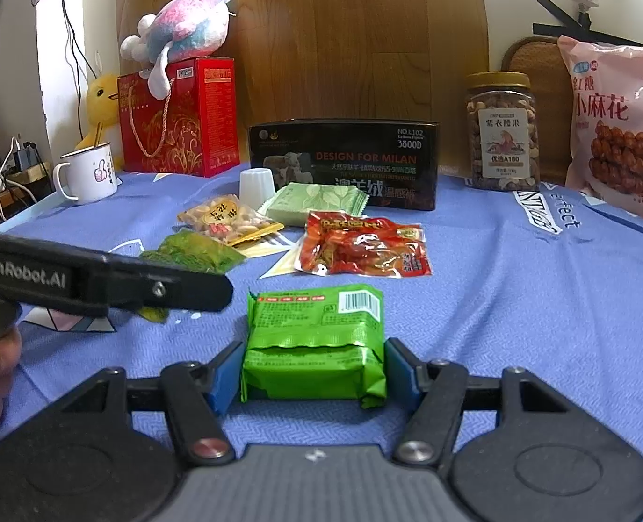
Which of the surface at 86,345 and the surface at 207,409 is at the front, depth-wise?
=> the surface at 207,409
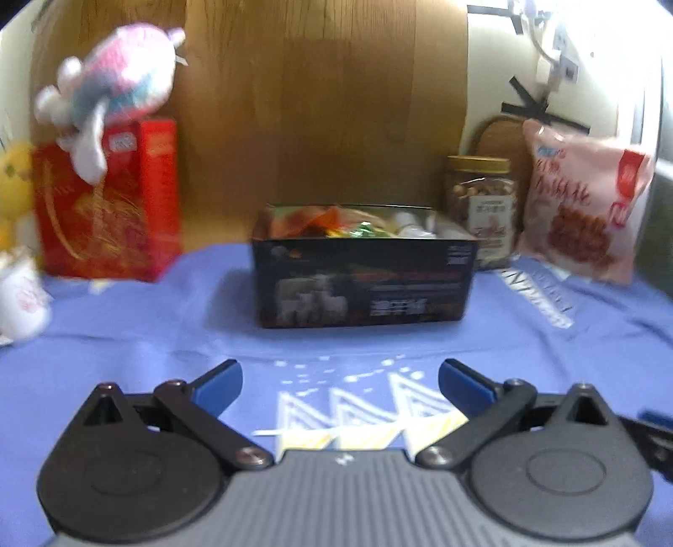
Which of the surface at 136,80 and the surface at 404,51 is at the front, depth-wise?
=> the surface at 136,80
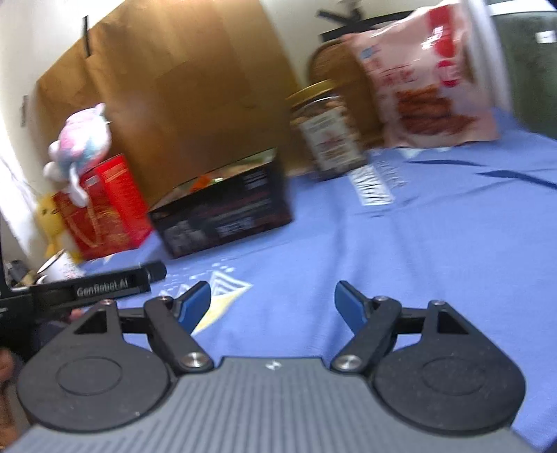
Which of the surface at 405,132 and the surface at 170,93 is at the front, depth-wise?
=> the surface at 405,132
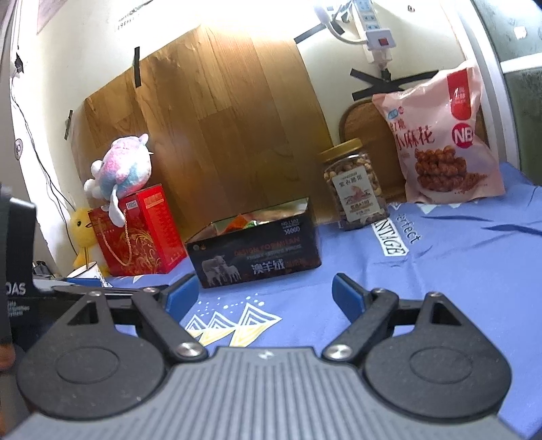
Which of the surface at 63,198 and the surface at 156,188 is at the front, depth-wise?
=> the surface at 156,188
